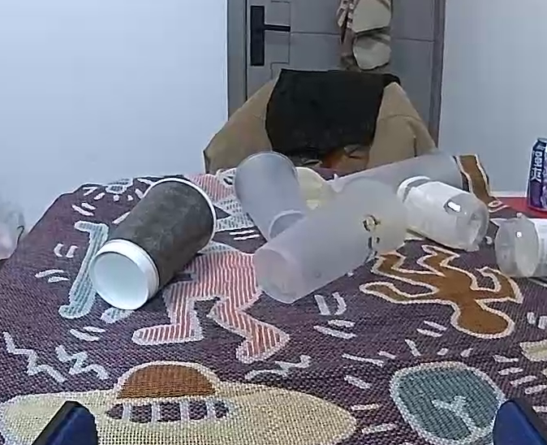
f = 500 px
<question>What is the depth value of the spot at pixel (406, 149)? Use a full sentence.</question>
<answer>Relative to the camera, the spot at pixel (406, 149) sits at a depth of 111 cm.</answer>
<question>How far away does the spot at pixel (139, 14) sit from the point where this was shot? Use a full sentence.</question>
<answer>The depth of the spot at pixel (139, 14) is 175 cm.</answer>
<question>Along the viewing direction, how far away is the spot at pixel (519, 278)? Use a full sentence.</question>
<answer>The range from the camera to the spot at pixel (519, 278) is 49 cm.</answer>
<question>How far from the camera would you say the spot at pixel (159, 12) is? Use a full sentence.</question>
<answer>The camera depth at the spot at pixel (159, 12) is 176 cm.</answer>
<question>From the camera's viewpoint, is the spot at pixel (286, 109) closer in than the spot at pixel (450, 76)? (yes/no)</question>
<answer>yes</answer>
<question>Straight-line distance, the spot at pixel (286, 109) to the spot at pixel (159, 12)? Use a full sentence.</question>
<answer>Measured point to point, the spot at pixel (286, 109) and the spot at pixel (159, 12) are 86 cm apart.</answer>
